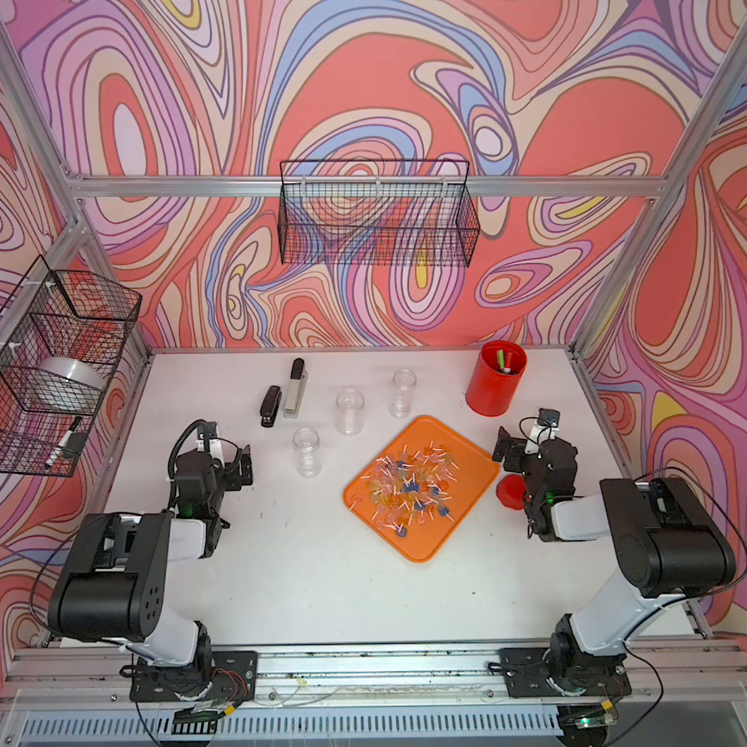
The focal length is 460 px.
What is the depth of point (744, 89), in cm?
76.4
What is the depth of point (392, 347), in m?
1.258
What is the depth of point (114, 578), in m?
0.466
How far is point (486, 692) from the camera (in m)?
0.739
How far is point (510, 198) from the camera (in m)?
0.959
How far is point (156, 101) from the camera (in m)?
0.815
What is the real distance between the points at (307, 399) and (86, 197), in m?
0.629
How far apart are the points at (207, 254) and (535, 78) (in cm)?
73.1
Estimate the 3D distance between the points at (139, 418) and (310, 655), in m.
0.660
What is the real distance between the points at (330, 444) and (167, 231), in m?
0.600
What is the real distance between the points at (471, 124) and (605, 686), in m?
1.001
